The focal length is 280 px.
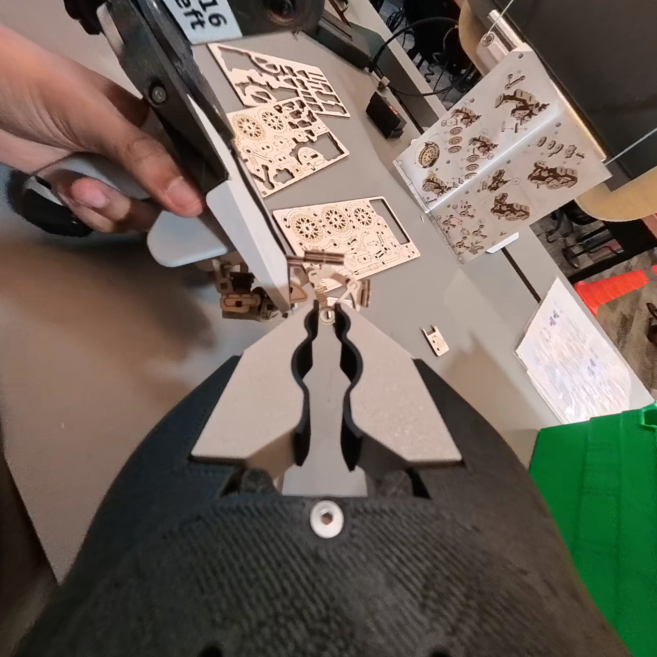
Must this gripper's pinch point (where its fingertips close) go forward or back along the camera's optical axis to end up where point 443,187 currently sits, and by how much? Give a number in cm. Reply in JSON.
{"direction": "forward", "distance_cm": 21.0}

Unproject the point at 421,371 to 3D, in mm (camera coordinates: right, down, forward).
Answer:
(30, 14, 89)

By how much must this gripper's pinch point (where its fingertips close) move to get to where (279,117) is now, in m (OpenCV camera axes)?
(-0.055, -0.222, 0.156)

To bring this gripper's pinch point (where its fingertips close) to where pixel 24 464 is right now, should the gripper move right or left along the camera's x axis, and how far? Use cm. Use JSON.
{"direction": "left", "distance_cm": 14.2}

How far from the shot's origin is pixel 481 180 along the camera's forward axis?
34.5 centimetres

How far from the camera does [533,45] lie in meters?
0.307

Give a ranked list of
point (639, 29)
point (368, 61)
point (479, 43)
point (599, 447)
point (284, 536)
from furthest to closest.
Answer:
1. point (368, 61)
2. point (479, 43)
3. point (639, 29)
4. point (599, 447)
5. point (284, 536)

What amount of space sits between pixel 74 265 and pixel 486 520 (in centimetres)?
23.2

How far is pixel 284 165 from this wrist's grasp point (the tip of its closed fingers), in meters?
0.209

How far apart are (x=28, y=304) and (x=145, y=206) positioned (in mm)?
83

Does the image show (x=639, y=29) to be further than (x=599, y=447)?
Yes

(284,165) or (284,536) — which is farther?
(284,165)

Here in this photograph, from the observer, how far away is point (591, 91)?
292 mm

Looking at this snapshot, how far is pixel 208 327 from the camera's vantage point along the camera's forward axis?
191 mm

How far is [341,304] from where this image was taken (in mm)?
130

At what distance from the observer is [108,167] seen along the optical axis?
0.455 ft

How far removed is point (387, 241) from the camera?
0.319 meters

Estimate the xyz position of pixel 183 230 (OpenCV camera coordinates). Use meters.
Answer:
(-0.072, -0.049, 0.137)

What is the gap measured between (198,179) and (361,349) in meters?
0.101

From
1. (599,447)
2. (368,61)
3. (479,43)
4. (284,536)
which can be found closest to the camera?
(284,536)

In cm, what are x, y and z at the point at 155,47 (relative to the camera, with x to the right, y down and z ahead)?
(-6.7, -10.9, 10.7)

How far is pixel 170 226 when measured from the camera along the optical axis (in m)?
0.137

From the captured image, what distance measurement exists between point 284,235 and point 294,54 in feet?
1.057

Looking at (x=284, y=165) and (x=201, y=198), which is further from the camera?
(x=284, y=165)

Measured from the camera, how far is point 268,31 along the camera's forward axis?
15.4cm

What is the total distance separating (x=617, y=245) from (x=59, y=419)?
4912 millimetres

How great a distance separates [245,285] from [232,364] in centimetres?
7.5
